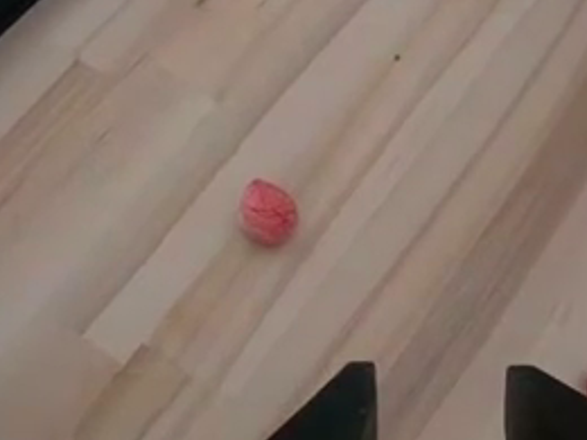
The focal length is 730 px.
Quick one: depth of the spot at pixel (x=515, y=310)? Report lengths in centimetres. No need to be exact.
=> 31 cm
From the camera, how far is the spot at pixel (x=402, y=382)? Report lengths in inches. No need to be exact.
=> 12 in
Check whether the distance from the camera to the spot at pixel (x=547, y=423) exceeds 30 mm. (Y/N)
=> Y
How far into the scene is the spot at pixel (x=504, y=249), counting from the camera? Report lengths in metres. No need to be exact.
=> 0.33 m
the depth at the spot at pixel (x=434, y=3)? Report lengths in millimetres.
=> 386 mm
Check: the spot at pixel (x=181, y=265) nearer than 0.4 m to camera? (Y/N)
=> Y
